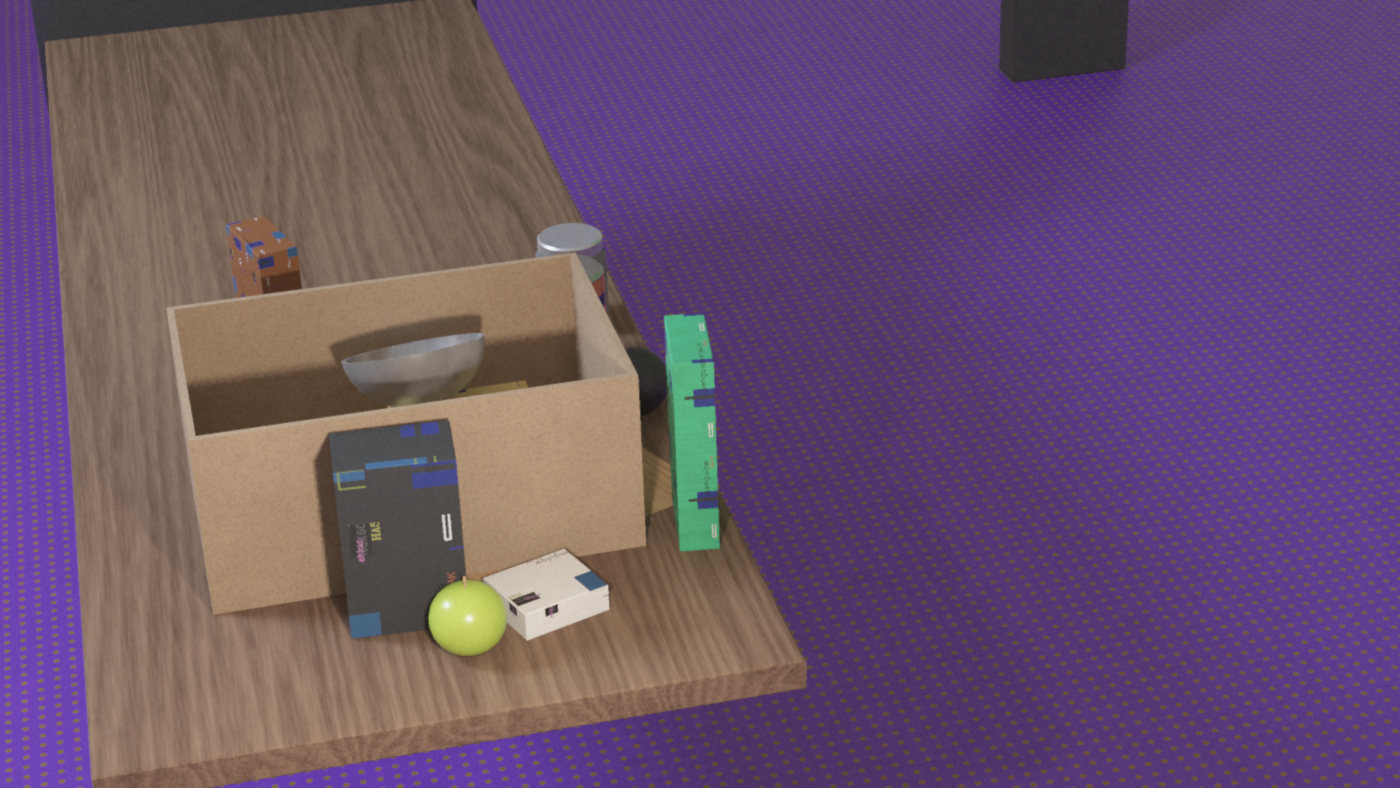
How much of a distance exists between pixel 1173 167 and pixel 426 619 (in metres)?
2.904

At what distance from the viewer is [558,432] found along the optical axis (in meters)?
2.215

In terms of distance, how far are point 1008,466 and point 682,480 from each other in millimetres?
1659

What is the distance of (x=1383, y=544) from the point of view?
3.610 m

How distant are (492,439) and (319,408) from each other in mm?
294

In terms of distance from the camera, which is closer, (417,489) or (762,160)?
(417,489)

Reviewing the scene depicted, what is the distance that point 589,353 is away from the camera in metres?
2.399

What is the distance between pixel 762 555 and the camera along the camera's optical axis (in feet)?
11.926

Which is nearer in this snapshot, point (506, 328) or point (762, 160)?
point (506, 328)

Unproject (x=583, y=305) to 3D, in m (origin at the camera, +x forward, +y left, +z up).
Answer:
(2.393, 0.108, 0.082)

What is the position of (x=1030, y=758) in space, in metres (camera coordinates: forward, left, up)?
(3.197, -0.408, -0.450)

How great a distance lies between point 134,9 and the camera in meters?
3.489

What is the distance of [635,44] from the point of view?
5.447 m

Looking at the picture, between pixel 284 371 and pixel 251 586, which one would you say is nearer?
pixel 251 586

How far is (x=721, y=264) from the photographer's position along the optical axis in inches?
176.41

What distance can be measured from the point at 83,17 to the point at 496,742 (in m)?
1.125

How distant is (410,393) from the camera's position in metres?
2.297
